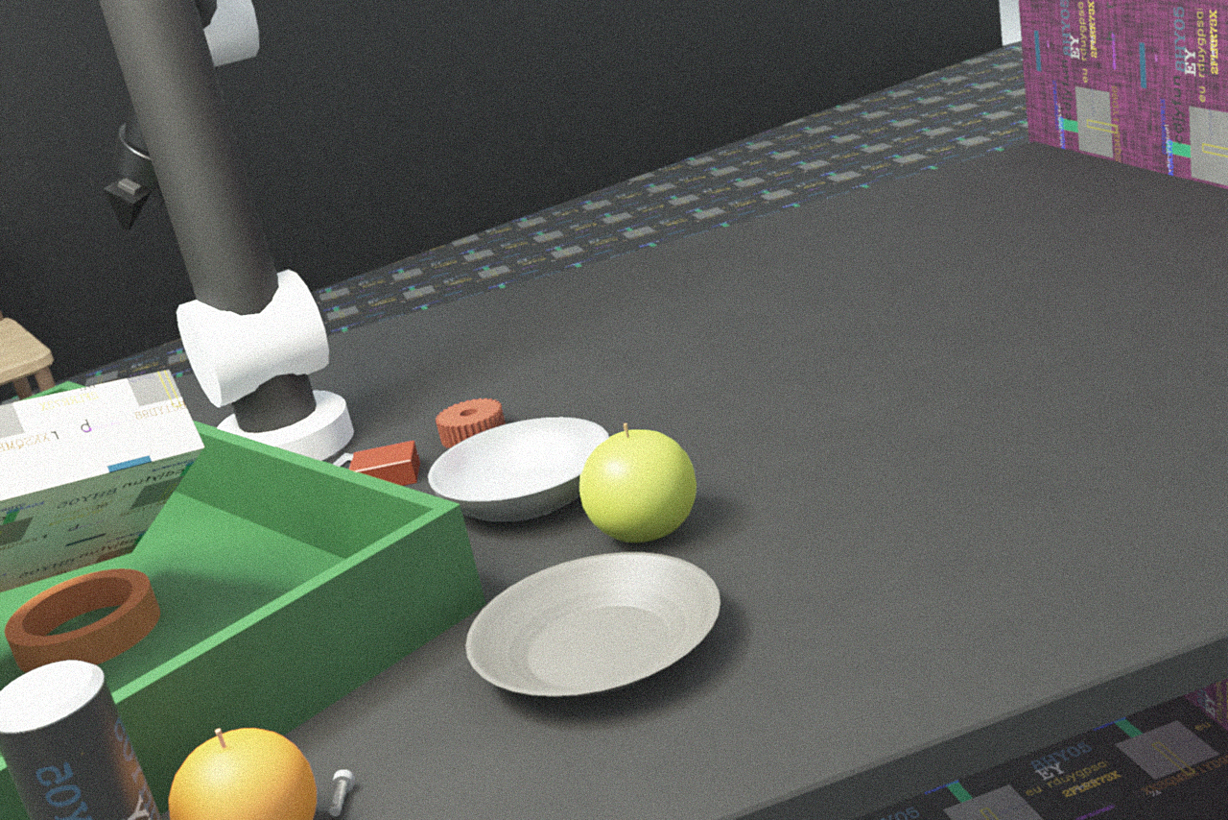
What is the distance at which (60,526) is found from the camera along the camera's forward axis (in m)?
0.866

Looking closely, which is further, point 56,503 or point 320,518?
point 320,518

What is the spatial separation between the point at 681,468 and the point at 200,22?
537mm

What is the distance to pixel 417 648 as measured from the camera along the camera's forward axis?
86.3 centimetres

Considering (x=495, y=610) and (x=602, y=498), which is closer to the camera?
(x=495, y=610)

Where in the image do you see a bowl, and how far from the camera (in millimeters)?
[517, 469], 1070 millimeters

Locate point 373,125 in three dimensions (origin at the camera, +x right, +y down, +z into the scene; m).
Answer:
(-0.772, -0.914, 4.378)

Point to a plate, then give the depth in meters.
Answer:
(593, 624), 0.842 meters

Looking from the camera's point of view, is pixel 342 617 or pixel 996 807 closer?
pixel 342 617

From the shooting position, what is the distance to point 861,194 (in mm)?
1633

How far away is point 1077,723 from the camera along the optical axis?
70.8 centimetres

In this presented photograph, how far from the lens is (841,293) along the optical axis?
1.323 metres

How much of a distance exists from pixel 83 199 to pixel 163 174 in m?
3.100

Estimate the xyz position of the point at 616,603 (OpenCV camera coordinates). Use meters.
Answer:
(0.002, 0.122, 0.858)

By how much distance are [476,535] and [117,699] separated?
0.320 meters

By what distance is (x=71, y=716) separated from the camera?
0.616m

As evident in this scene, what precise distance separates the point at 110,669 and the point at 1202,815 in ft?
4.005

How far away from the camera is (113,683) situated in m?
0.892

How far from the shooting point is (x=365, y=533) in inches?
37.57
